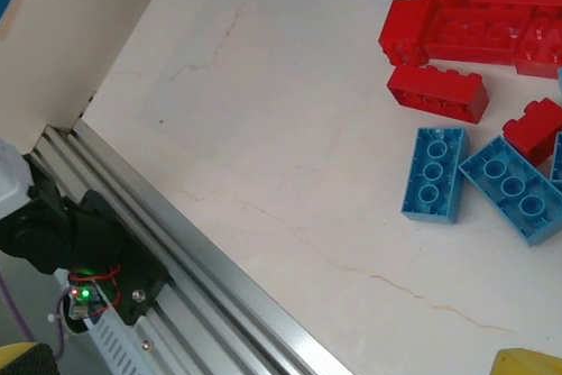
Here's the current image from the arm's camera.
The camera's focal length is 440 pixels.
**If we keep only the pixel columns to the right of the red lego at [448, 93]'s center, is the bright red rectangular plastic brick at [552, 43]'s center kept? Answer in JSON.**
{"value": "yes"}

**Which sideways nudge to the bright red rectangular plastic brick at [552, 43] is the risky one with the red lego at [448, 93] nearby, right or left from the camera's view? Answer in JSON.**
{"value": "left"}

